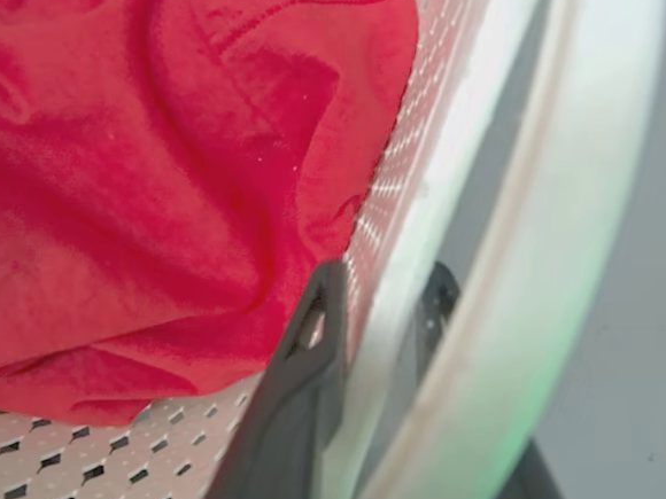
How far is pixel column 187, row 145 from pixel column 250, row 7?
(A) 2.8 centimeters
(B) 8.1 centimeters
(C) 4.8 centimeters
Answer: C
What's the camera depth reading for pixel column 254, row 143?
(A) 18.7 centimeters
(B) 11.6 centimeters
Answer: A
Estimate the camera's range to pixel column 395, row 71.
(A) 11.2 centimeters
(B) 6.6 centimeters
(C) 3.9 centimeters
(D) 19.0 centimeters
Answer: D
Report the depth value at pixel column 157, row 43.
(A) 17.9 centimeters
(B) 5.0 centimeters
(C) 2.7 centimeters
(D) 9.5 centimeters
Answer: A
Distance of pixel column 253, row 187 from the lens?
(A) 12.1 centimeters
(B) 4.8 centimeters
(C) 19.1 centimeters
(D) 7.6 centimeters
Answer: C
What's the z-distance of pixel column 250, row 7 from the camera?
(A) 18.0 centimeters
(B) 6.6 centimeters
(C) 10.9 centimeters
Answer: A
Let me check the distance from pixel column 157, row 43 to pixel column 253, row 187.
(A) 3.1 centimeters
(B) 5.3 centimeters
Answer: B
